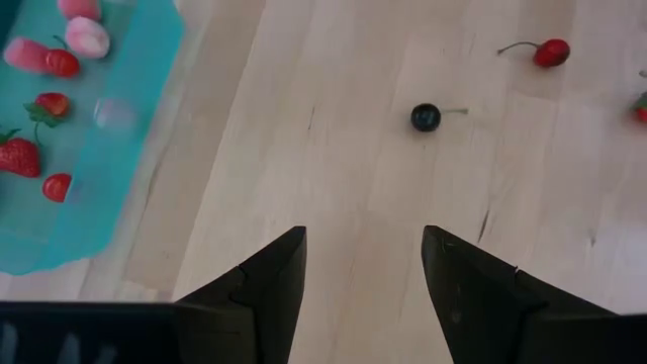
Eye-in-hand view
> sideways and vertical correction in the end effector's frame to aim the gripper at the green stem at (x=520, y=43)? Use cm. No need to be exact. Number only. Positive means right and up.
17, 8
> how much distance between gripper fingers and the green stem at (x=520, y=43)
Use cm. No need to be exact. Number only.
29
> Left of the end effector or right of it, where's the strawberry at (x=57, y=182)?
left
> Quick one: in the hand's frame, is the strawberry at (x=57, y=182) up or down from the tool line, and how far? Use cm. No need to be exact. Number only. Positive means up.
-3
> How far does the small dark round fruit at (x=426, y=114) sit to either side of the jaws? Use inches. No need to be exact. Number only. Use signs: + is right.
3
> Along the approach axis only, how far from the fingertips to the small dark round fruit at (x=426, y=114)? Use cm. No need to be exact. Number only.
18
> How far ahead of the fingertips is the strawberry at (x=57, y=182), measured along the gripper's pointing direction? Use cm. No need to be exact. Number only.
16
